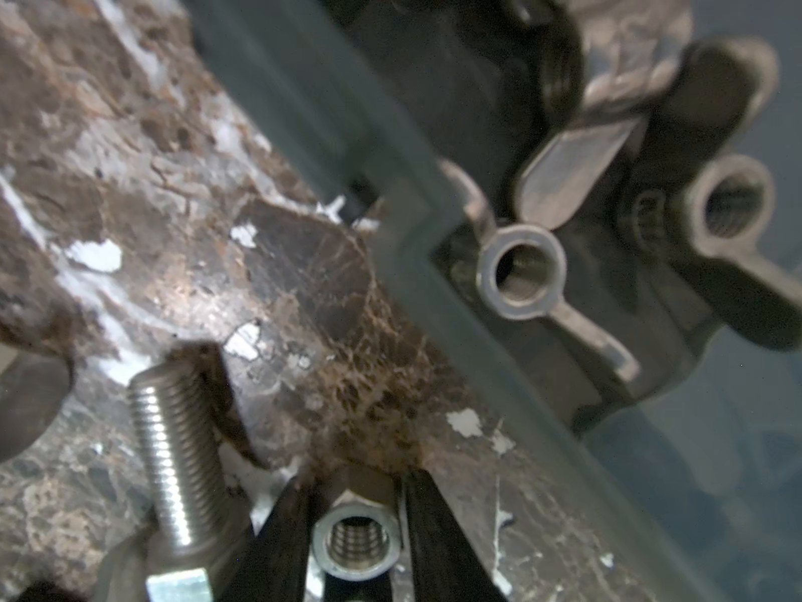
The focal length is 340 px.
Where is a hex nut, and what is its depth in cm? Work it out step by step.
Location: (356, 538)
Edge pixels: (316, 522), (399, 522)
Span in the image = 399 - 316 = 83 px
Physical span ≈ 2.1 cm
Depth = focal length · physical span / span in the image = 340 · 2.1 / 83 = 8.6 cm
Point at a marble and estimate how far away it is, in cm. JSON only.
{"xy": [102, 224], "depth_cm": 7.9}
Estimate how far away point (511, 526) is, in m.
0.102
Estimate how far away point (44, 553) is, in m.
0.101
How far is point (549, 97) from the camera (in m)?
0.067
